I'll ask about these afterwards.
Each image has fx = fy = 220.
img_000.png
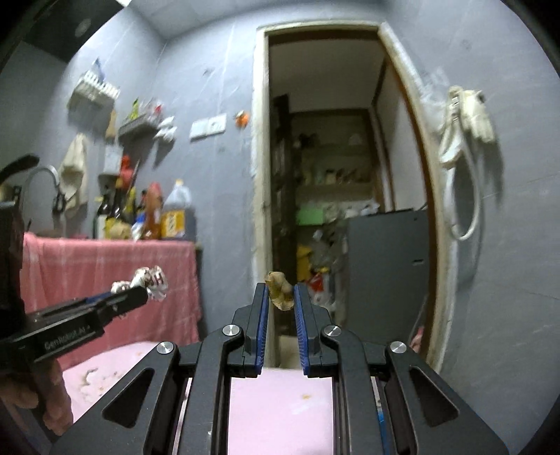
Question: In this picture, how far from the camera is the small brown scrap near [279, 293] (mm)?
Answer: About 119mm.

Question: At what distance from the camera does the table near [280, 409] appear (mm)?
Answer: About 222mm.

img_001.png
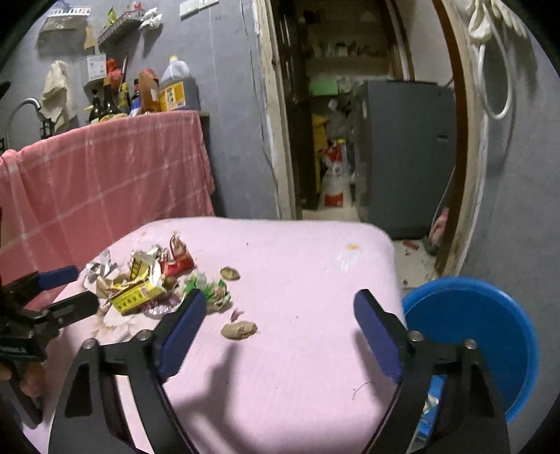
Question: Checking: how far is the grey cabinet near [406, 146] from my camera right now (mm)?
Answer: About 824mm.

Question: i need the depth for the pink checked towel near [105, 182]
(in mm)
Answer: About 314mm.

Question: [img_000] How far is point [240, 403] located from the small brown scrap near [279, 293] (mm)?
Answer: About 250mm.

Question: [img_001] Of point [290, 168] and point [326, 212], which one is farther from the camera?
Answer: Point [326, 212].

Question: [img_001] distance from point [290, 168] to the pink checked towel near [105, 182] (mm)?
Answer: About 570mm.

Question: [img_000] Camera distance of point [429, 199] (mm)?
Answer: About 716mm.

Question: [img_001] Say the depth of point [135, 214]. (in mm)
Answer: About 406mm.

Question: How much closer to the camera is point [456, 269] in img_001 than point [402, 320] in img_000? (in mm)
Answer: 292mm.

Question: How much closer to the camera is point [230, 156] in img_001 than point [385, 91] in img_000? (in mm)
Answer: 633mm.

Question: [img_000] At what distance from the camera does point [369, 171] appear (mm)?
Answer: About 1871mm.

